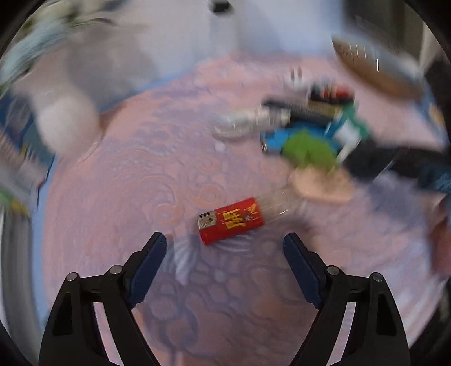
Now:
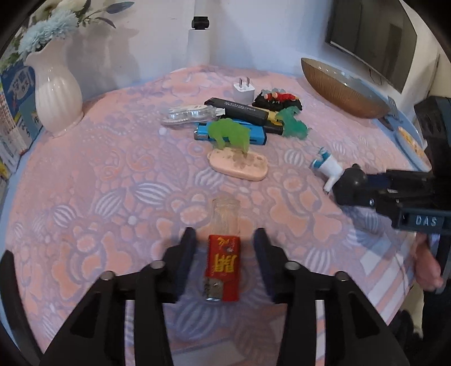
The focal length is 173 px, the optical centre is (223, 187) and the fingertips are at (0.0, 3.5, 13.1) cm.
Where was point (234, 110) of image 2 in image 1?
[300, 111]
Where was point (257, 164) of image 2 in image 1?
[345, 185]
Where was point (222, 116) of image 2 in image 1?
[288, 120]
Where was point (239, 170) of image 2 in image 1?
[329, 195]
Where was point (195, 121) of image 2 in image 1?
[259, 130]
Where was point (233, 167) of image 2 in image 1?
[323, 192]
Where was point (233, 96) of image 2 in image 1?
[284, 90]
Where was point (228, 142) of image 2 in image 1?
[310, 158]
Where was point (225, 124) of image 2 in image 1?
[307, 139]
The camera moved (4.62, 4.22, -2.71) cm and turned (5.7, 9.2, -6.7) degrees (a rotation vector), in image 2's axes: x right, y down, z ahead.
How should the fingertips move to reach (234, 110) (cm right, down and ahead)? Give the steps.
Match in image 1: (300, 111)
Lens distortion: too large to triangulate
Depth ≈ 19.4 cm
Right of the camera ≈ 1.4 cm
Down from the camera ≈ -9.4 cm
Offset = (right, down, depth) - fingertips = (1.4, -9.4, 19.4) - (0.0, 3.5, 13.1) = (1.4, -12.9, 6.3) cm
Between the fingers? no
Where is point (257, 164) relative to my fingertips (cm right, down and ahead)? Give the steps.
Match in image 1: (345, 185)
Lens distortion: too large to triangulate
Depth ≈ 15.6 cm
Right of the camera = (x - centre x) × depth / focal length = (257 - 223) × 15.6 / 173 = 3.1 cm
Down from the camera = (y - centre y) × depth / focal length = (164 - 187) × 15.6 / 173 = -2.1 cm
Offset = (right, down, depth) - fingertips = (3.1, -2.1, 15.6) - (0.0, 3.5, 13.1) = (3.1, -5.6, 2.5) cm
Between the fingers? no
